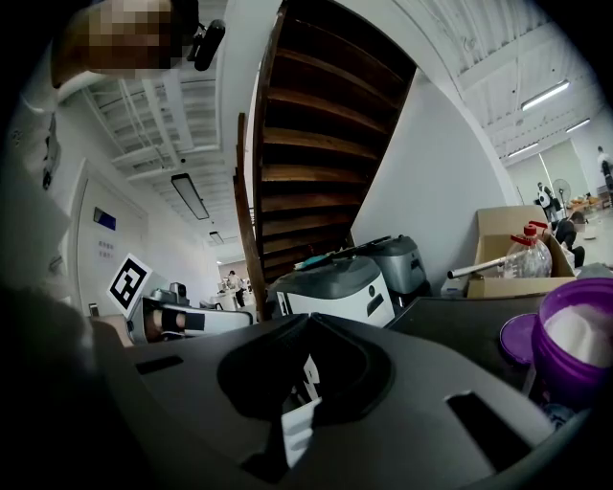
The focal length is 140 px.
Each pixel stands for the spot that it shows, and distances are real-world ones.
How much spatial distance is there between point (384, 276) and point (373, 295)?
0.49 meters

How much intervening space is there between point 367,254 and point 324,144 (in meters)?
0.95

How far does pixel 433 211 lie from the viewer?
106.0 centimetres

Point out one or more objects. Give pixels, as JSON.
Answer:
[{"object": "white strip", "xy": [298, 426]}]

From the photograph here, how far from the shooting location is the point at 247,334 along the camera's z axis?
69 mm

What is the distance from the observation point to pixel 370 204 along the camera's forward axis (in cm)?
163.2

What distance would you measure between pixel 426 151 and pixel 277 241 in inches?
69.48

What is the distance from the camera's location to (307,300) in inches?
22.67

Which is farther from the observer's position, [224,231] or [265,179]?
[224,231]

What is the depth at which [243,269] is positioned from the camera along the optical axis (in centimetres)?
492.5

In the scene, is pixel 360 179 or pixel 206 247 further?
pixel 206 247

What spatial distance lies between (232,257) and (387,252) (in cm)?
491.3

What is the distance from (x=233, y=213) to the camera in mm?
3232

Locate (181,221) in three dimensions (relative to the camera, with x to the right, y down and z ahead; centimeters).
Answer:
(-289.6, -49.6, 261.9)

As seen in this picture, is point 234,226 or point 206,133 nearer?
point 206,133

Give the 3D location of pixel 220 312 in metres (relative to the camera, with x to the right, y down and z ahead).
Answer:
(-0.103, 0.080, 0.143)

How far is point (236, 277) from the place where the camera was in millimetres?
4638

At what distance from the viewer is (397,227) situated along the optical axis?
1.42 meters
